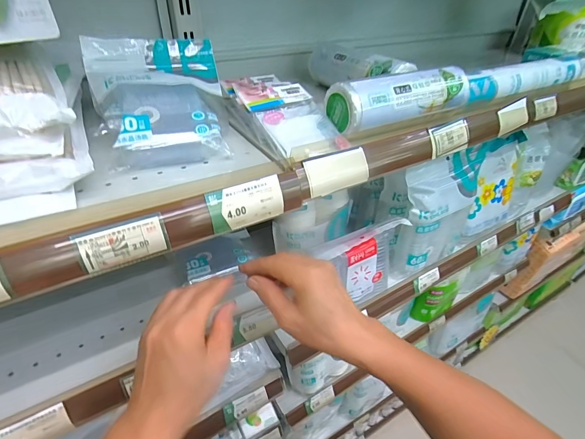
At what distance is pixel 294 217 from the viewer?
0.561 meters

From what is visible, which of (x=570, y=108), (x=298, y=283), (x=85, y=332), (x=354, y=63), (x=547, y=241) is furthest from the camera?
(x=547, y=241)

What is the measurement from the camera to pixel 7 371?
361mm

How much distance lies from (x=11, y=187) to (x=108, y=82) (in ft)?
0.490

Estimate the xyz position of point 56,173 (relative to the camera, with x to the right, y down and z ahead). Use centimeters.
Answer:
(-18.0, -3.5, 25.4)

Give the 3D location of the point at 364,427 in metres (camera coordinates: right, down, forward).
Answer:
(0.255, 0.732, 1.180)

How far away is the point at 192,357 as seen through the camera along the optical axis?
26.0cm

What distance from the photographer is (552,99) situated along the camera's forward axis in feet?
1.662

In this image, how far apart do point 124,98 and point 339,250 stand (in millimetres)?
328

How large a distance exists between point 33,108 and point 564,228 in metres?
1.266

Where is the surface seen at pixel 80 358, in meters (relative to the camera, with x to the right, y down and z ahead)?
(-0.242, 0.159, 0.382)

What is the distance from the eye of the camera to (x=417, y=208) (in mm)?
543

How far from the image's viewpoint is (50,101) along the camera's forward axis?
0.802 feet

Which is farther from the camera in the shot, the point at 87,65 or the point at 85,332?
the point at 85,332

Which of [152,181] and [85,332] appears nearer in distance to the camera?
[152,181]

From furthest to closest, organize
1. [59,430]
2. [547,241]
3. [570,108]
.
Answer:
1. [547,241]
2. [570,108]
3. [59,430]

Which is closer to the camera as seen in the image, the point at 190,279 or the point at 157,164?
the point at 157,164

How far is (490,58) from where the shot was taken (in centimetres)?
90.1

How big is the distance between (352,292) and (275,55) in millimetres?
416

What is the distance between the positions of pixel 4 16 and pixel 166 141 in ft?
0.472

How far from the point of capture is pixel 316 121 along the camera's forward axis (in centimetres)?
37.3

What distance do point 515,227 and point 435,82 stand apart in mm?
570

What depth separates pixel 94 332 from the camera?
40.2 centimetres
